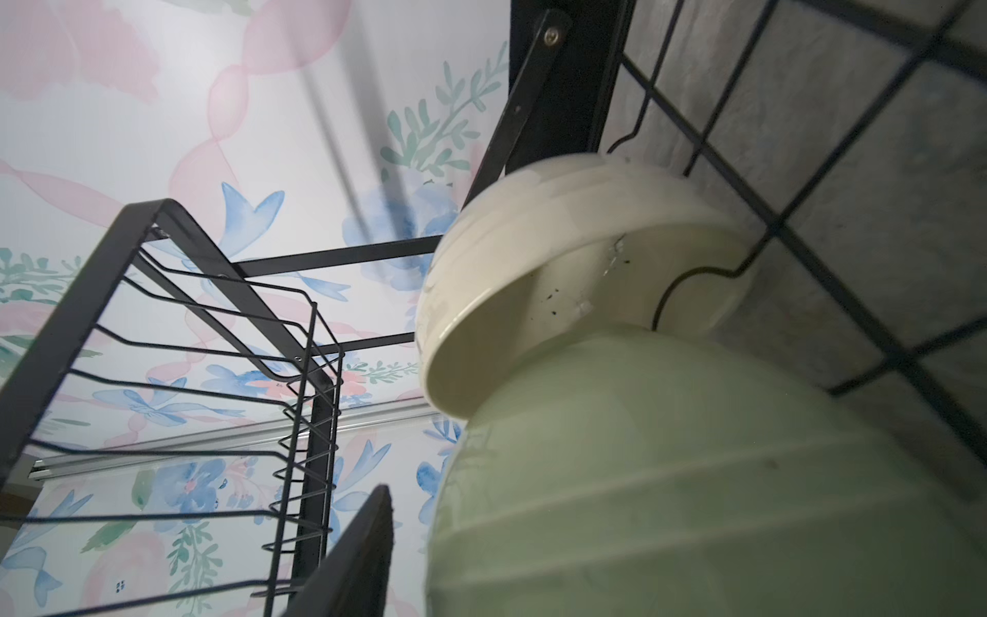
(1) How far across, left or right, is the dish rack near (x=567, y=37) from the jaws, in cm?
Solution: Right by 3.9 centimetres
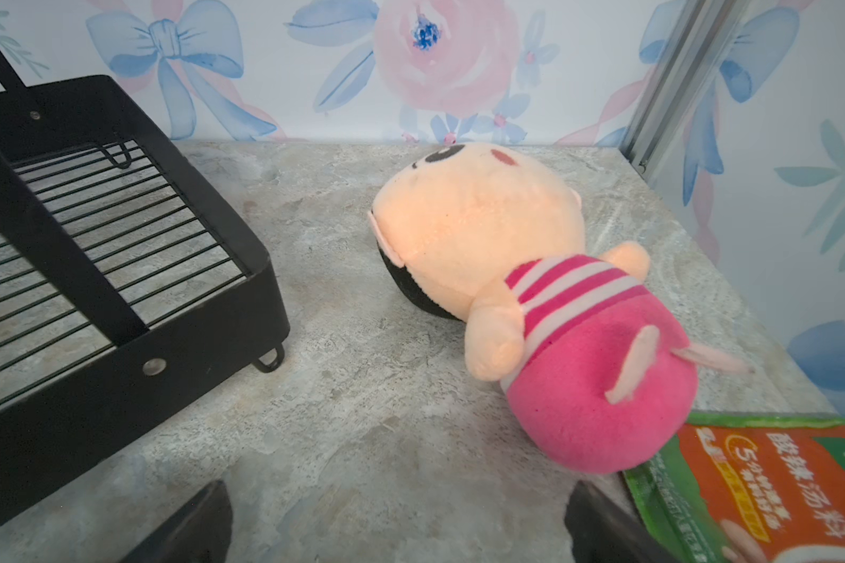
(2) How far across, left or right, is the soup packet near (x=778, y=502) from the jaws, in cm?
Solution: Right by 17.2 centimetres
